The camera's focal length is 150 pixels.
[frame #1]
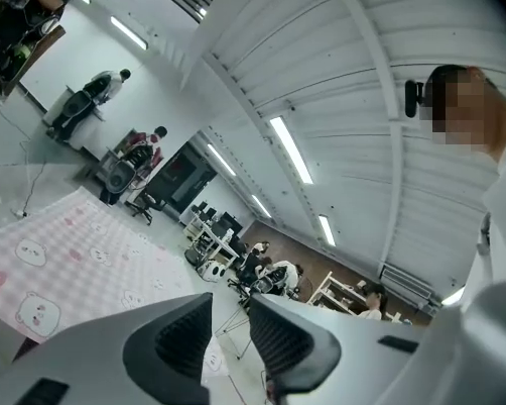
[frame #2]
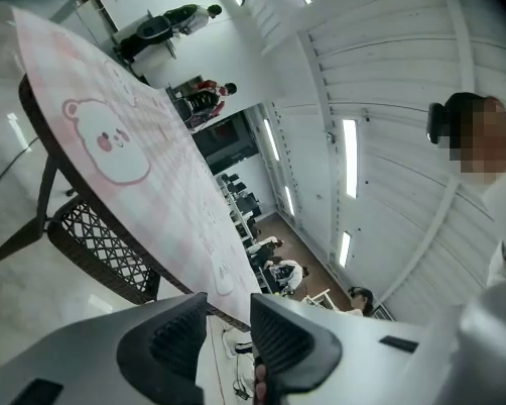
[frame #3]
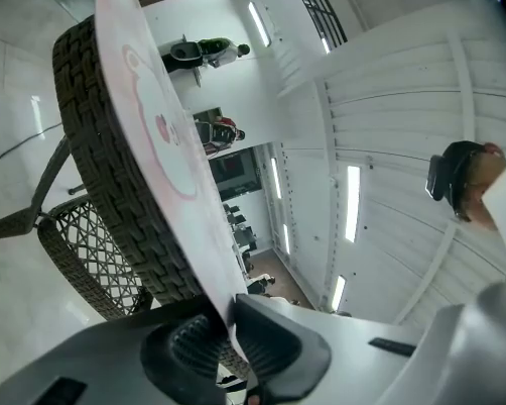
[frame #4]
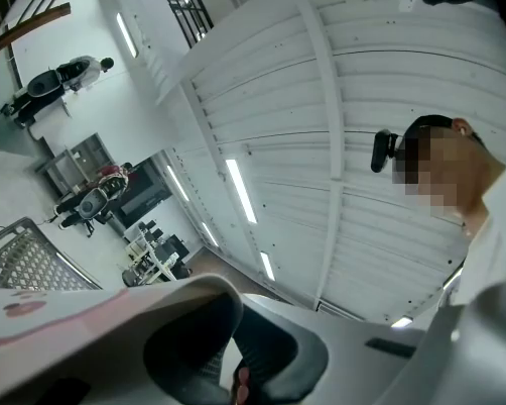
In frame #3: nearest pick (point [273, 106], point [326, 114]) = point [326, 114]
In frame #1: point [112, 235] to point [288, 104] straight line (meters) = 2.3
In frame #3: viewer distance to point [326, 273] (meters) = 3.3
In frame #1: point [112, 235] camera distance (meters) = 0.5
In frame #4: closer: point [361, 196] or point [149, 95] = point [361, 196]
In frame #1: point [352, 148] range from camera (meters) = 1.9
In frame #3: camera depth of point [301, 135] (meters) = 3.0
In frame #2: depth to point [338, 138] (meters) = 2.4
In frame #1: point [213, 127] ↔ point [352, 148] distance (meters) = 2.8
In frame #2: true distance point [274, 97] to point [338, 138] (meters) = 1.5
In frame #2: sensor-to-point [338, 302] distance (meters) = 3.4
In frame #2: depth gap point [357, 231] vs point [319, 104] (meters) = 0.8
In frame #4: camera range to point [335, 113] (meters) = 1.4
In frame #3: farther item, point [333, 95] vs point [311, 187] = point [311, 187]
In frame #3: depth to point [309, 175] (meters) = 3.2
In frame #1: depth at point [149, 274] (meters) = 0.5
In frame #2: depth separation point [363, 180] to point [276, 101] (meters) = 0.8
